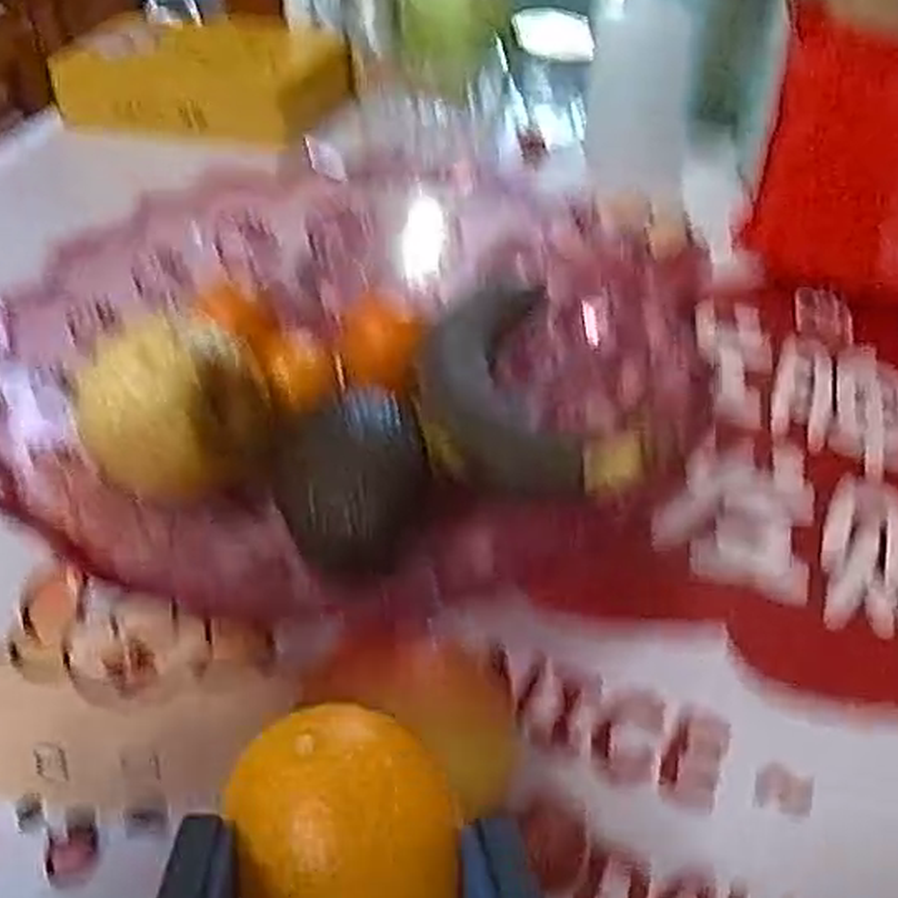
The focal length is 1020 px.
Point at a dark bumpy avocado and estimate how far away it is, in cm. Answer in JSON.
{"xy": [346, 482], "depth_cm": 33.6}
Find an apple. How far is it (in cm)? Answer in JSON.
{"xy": [429, 684], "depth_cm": 27.5}
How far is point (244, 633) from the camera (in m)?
0.36
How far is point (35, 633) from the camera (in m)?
0.37
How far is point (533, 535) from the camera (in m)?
0.34
